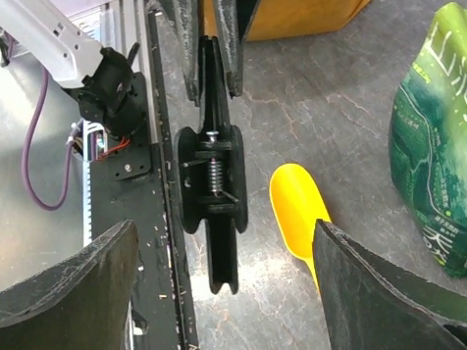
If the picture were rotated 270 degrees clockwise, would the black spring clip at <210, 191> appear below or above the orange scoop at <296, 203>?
below
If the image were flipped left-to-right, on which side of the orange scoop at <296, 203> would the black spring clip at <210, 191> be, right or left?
right
